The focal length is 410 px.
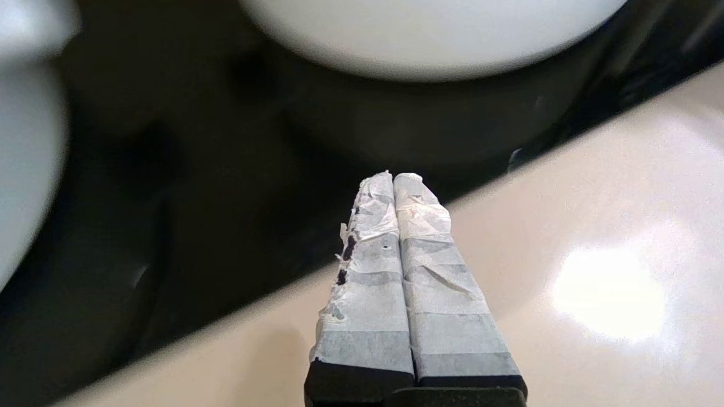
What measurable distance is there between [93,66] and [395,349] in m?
0.337

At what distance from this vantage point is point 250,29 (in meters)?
0.312

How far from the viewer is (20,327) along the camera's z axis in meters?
0.214

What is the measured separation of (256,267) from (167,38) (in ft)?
0.682

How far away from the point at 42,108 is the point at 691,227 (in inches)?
15.72

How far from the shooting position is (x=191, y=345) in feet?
0.679

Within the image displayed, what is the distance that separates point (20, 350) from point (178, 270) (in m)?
0.088

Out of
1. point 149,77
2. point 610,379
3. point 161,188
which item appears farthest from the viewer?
point 149,77

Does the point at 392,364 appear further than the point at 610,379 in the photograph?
No

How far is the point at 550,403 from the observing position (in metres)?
0.188

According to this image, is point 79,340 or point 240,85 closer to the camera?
point 79,340

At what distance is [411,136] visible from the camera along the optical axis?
257mm

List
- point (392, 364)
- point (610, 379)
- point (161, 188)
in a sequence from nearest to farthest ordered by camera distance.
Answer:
point (392, 364), point (610, 379), point (161, 188)

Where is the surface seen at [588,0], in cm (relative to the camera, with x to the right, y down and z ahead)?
(12.7, -11.4, 22.8)

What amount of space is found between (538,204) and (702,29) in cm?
18.9

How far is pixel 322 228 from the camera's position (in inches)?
9.18

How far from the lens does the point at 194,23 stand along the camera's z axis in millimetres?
320

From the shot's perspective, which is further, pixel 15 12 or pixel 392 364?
pixel 15 12

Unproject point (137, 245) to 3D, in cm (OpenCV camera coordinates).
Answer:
(-13.2, 2.5, 23.5)

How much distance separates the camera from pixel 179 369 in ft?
0.663

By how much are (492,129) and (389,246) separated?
0.598 ft

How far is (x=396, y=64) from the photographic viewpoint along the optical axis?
25.2 cm

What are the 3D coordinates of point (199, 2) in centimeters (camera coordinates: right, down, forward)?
(-13.3, -16.5, 33.1)
